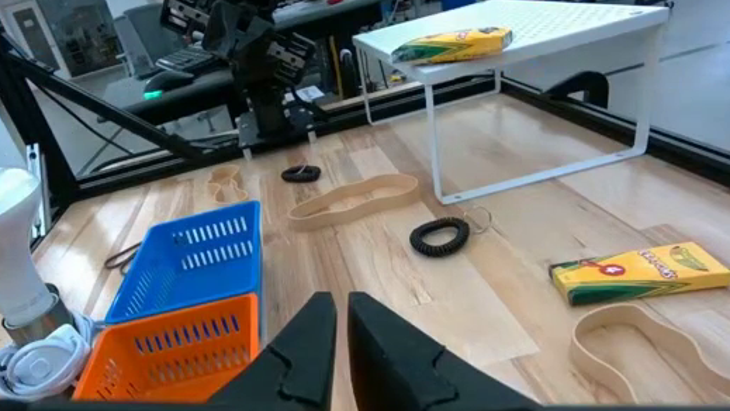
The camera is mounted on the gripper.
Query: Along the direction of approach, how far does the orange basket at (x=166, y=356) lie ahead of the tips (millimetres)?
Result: 179 mm
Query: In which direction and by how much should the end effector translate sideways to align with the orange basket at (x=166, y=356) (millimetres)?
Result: left by 105 mm
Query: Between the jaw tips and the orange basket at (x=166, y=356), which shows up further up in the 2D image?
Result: the jaw tips
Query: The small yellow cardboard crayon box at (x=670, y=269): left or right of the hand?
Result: right
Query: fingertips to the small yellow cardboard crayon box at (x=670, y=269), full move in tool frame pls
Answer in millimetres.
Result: right by 239 mm, then down by 74 mm, then forward by 181 mm
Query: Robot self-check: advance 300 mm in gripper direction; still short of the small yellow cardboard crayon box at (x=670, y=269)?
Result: no
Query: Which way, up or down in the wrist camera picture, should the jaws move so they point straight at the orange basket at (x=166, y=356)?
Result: down
